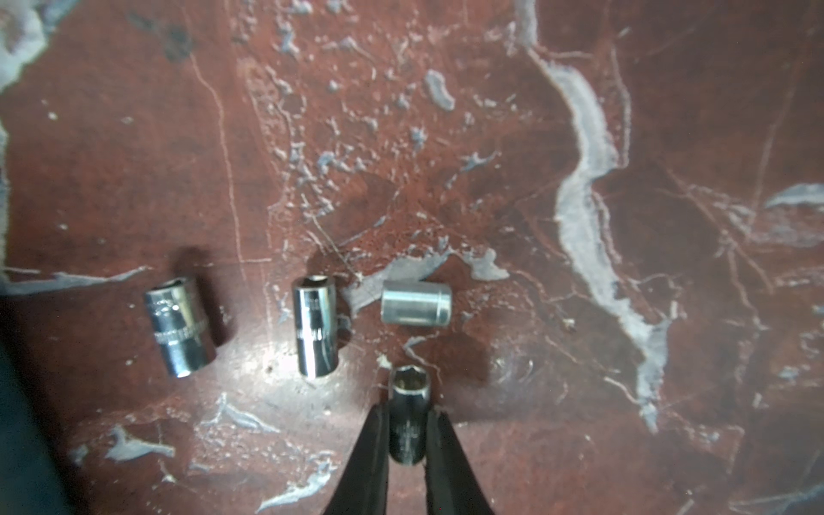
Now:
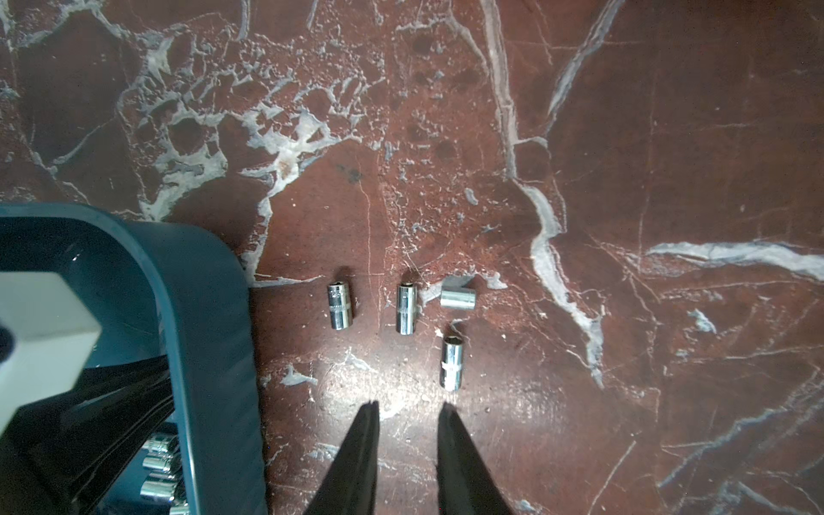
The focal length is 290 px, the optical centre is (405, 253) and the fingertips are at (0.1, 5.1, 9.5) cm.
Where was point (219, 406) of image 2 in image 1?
out of view
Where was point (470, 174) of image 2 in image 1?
[438, 37]
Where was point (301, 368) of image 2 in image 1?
[139, 433]
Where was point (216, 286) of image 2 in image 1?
out of view
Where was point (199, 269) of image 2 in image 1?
out of view
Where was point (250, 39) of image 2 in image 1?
out of view
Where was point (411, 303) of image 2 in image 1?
[328, 315]
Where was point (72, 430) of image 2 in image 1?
out of view
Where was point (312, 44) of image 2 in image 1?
out of view
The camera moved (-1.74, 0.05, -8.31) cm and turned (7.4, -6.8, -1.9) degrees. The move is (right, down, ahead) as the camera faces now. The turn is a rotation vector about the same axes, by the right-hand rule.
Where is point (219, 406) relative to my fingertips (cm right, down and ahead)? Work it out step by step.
Same point in image 1: out of view, so can't triangulate
Depth by eye ≈ 14.5 cm
Right of the camera ≈ -9.3 cm
Down from the camera ≈ 7.2 cm
From the fingertips = (right, down, depth) − fingertips = (-9.3, 7.2, 14.5) − (0.1, 5.1, 9.5) = (-9.4, 2.1, 5.0) cm
Between the fingers? no
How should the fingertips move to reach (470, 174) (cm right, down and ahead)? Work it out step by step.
Same point in image 1: (438, 37)
Lens distortion: small
With the camera's turn undone = (438, 37) rotated by (-7.4, 6.8, 1.9) degrees = (476, 88)
Parallax in y = 88 − 174 = -86 px
Pixels from centre = 88 − 253 = -165 px
Depth = (focal length × move down − pixels from centre × move ahead) / parallax = (290 × 0.05 − (-165) × (-8.31)) / (-86) = (14.5 − 1371.15) / (-86) = -1356.65 / (-86) = 15.8 cm
Right of the camera ≈ 3.6 cm
Down from the camera ≈ -4.0 cm
From the fingertips = (right, down, depth) − fingertips = (3.6, -4.0, 15.8) − (0.1, 5.1, 9.5) = (3.5, -9.1, 6.3) cm
Between the fingers? no
